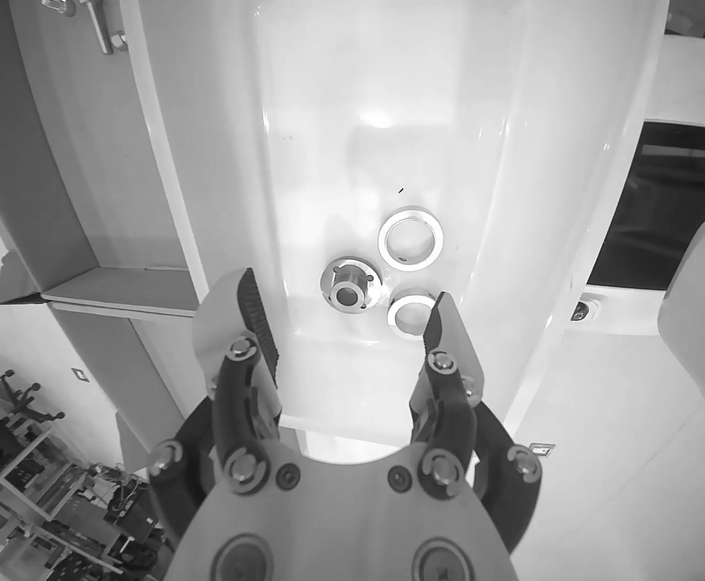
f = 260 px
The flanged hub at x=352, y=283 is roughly 5.6 centimeters across.
